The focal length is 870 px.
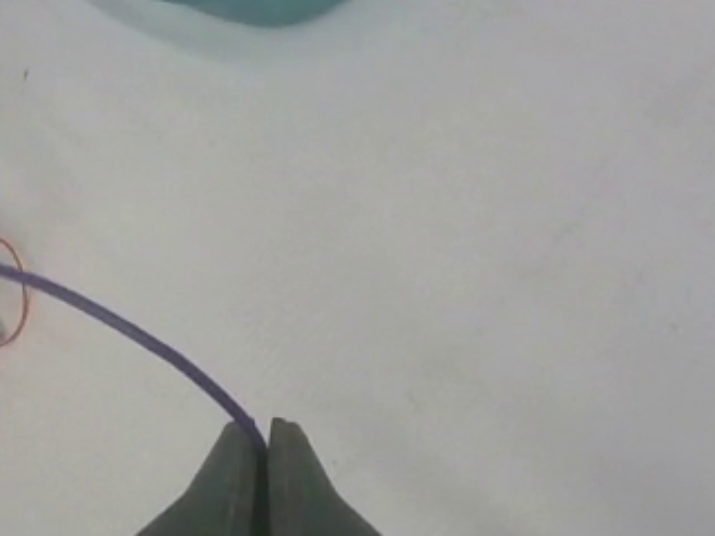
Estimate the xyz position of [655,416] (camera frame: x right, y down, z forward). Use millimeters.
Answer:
(122, 61, 367)

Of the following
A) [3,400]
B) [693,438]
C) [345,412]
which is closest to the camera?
[693,438]

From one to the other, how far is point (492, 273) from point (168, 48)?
225 mm

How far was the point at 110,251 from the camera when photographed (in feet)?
1.468

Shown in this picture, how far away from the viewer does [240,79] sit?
1.551 ft

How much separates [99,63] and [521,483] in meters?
0.326

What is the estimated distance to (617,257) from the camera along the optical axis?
397 millimetres

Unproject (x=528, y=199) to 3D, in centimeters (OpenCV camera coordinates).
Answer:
(7.8, -3.1, 41.5)

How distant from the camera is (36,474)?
0.406 m

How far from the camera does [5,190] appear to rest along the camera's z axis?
475 millimetres

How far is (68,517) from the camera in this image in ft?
1.297

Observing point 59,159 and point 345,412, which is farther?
point 59,159

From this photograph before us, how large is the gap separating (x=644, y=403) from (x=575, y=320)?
45 mm

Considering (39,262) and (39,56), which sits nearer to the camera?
(39,262)

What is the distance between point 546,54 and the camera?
44.2 centimetres

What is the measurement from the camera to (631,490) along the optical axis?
358 millimetres

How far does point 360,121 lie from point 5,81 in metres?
0.219

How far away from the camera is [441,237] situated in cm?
41.6

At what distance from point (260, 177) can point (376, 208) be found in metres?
0.064

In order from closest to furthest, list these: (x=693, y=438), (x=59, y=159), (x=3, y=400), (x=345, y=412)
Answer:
(x=693, y=438), (x=345, y=412), (x=3, y=400), (x=59, y=159)

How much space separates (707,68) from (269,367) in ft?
0.794

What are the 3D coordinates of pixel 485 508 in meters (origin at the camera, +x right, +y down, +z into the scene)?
(0.054, 0.100, 0.364)
